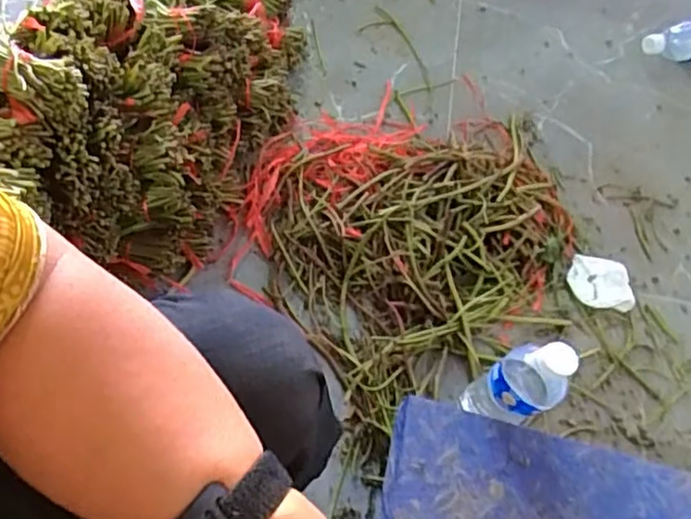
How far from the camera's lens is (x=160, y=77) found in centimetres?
75.2

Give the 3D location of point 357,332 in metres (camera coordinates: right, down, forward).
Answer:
(0.007, 0.094, 0.870)

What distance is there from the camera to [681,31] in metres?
1.222

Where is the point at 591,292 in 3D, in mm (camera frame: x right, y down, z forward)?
(323, 41, 961)

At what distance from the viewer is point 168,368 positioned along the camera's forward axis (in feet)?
0.961

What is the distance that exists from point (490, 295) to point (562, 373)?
0.258m

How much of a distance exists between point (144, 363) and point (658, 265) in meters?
0.903

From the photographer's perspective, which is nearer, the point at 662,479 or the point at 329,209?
the point at 662,479

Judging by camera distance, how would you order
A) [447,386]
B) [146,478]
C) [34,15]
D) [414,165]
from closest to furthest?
1. [146,478]
2. [34,15]
3. [447,386]
4. [414,165]

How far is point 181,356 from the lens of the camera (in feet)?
0.999

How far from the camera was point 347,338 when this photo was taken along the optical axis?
2.832 ft

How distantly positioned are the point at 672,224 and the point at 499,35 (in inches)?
16.79

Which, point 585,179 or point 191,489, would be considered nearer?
point 191,489

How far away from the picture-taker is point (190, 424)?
0.290m

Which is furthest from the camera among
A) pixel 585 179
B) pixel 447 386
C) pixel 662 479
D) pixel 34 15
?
pixel 585 179

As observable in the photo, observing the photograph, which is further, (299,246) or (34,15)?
(299,246)

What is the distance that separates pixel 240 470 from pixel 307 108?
810 millimetres

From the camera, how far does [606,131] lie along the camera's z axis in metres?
1.122

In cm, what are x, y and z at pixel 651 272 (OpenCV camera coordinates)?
(41.8, 1.4, 100.7)

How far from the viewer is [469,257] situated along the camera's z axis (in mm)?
918

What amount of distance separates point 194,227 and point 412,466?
38.8 centimetres

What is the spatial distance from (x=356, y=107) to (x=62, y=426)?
849mm

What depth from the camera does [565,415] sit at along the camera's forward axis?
883 mm
